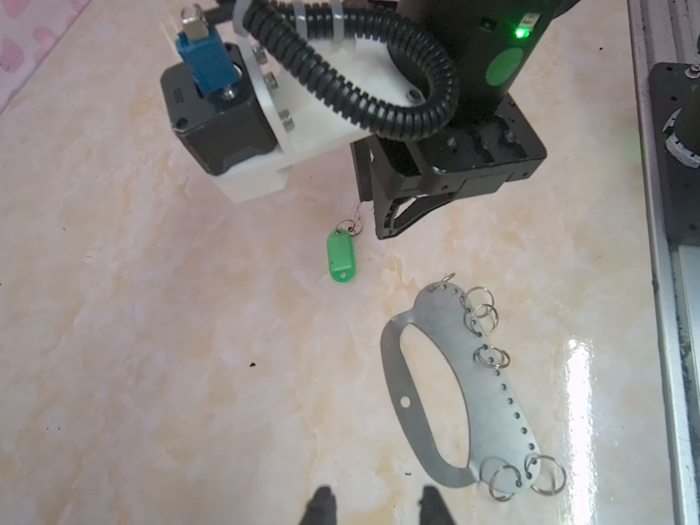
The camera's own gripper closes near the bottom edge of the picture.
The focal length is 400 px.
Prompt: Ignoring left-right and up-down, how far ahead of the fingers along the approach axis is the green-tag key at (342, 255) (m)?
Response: 0.256

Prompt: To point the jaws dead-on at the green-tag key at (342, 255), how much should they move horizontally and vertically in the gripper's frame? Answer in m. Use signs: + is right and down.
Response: [-0.023, 0.048]

